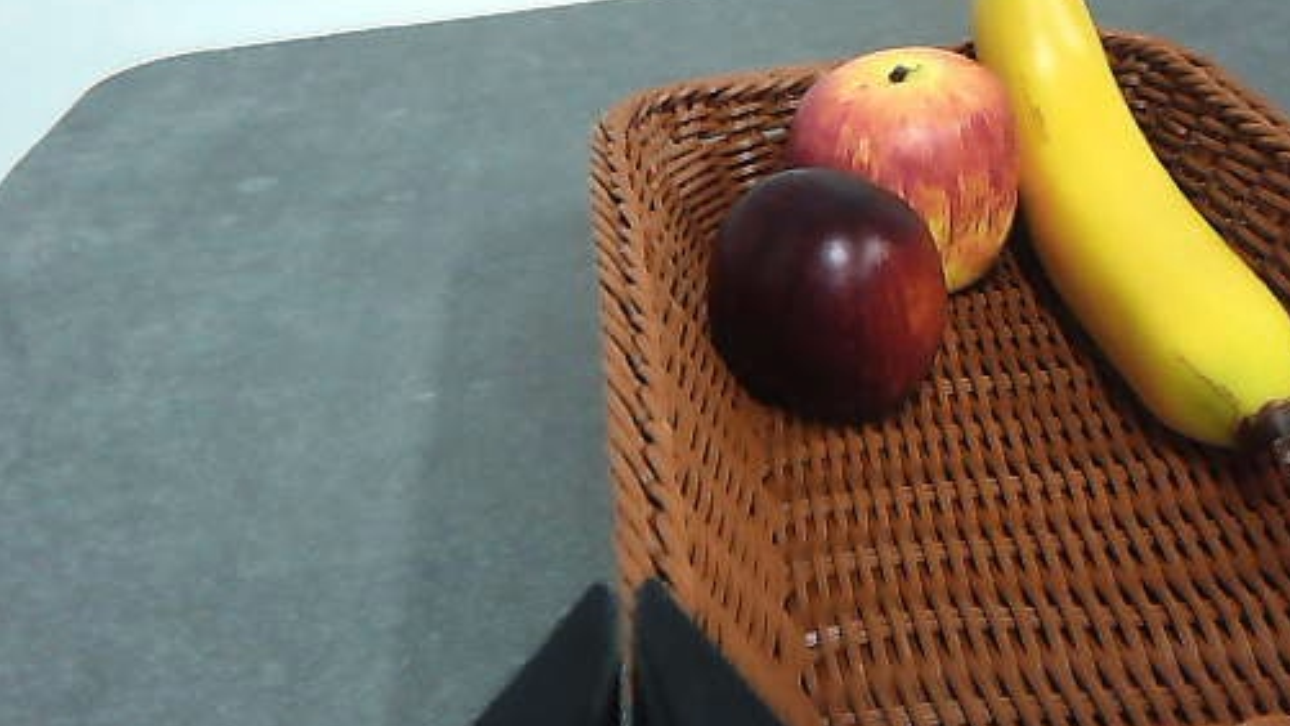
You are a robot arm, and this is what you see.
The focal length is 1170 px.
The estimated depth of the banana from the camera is 287 millimetres.
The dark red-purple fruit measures 62 millimetres across.
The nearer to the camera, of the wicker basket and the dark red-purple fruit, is the wicker basket.
